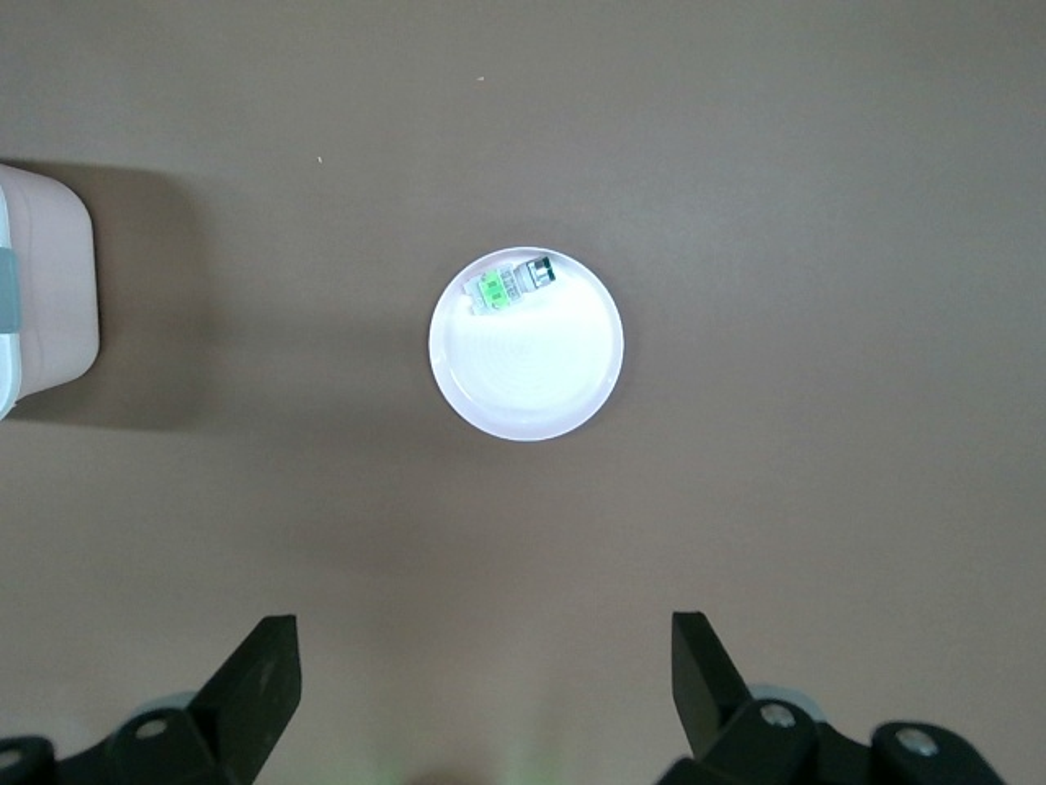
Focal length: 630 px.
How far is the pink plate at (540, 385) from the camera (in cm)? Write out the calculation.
Physical span ≈ 18.8 cm
Edges: (457, 413), (596, 274)
Apparent span = sqrt((596 - 457)^2 + (413 - 274)^2) = 197 px
Distance from the camera = focal length * physical span / apparent span = 630 * 18.8 / 197 = 60.1 cm
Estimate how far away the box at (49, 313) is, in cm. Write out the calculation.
Physical span ≈ 19.1 cm
Edges: (49, 177), (49, 388)
Apparent span = 388 - 177 = 211 px
Distance from the camera = focal length * physical span / apparent span = 630 * 19.1 / 211 = 57.0 cm
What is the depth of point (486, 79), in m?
0.573
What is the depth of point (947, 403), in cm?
61.3
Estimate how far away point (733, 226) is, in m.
0.589
